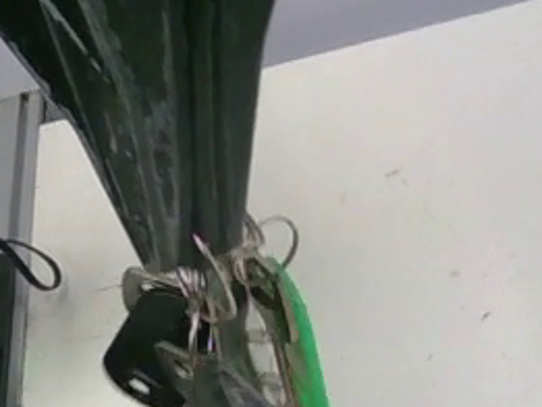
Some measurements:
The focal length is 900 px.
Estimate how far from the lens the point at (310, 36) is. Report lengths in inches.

32.0 inches

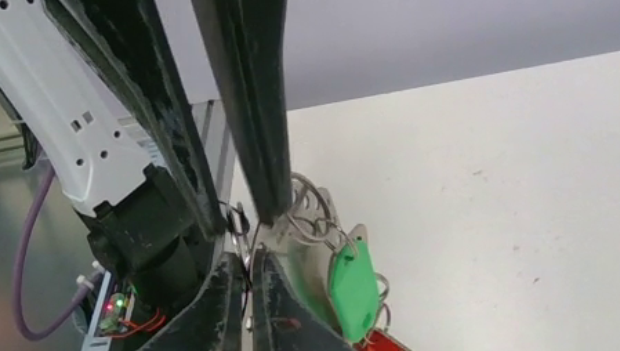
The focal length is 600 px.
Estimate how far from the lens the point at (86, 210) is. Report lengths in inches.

17.9 inches

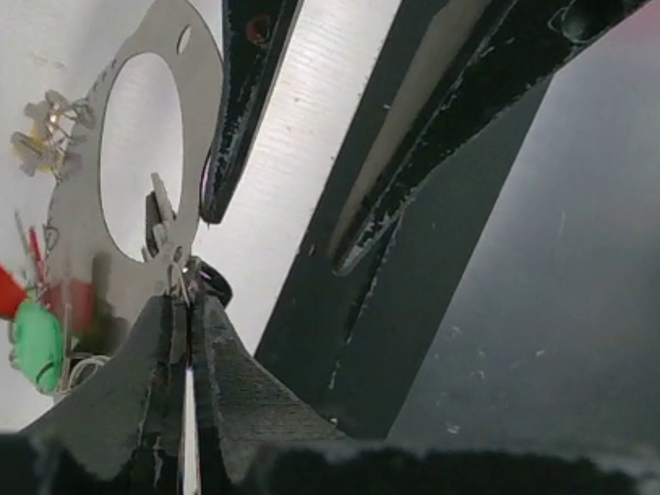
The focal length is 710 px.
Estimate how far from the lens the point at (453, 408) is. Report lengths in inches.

22.4 inches

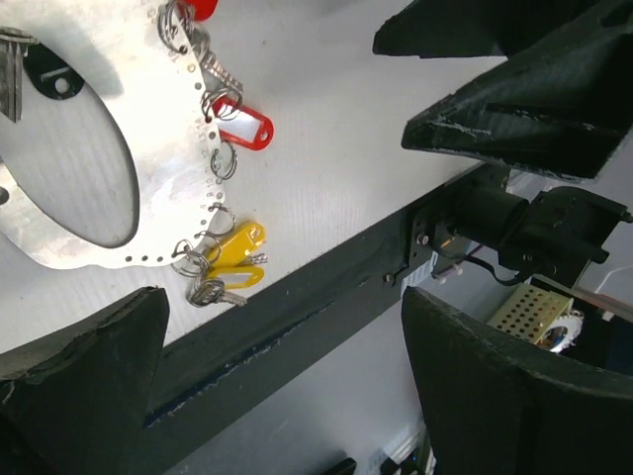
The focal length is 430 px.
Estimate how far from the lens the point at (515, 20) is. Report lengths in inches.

9.2 inches

